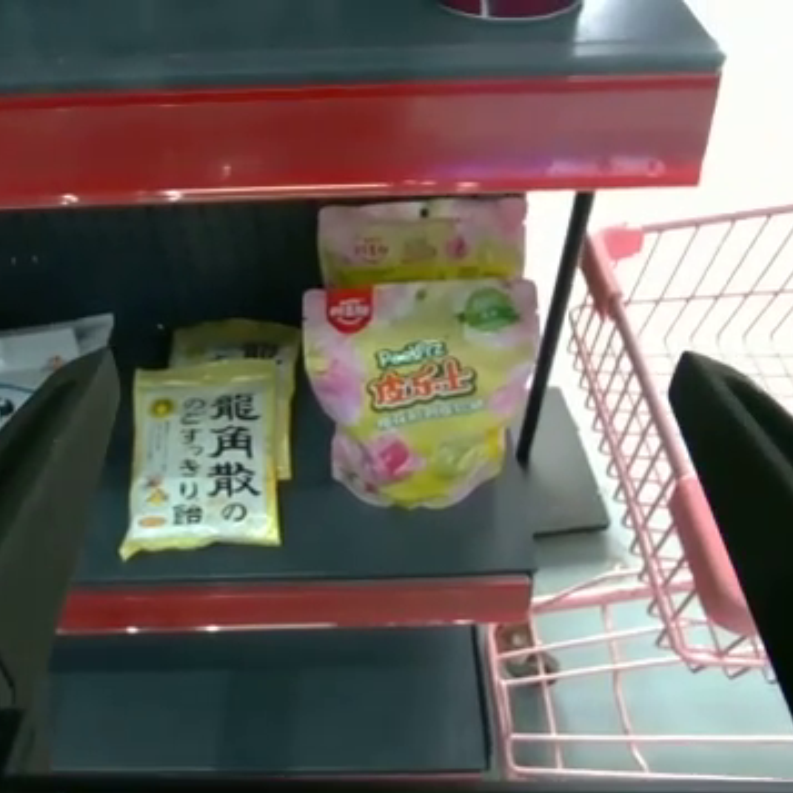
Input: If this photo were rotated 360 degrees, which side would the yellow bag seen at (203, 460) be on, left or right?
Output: left
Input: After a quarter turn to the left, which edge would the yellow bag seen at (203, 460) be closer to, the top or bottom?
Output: bottom
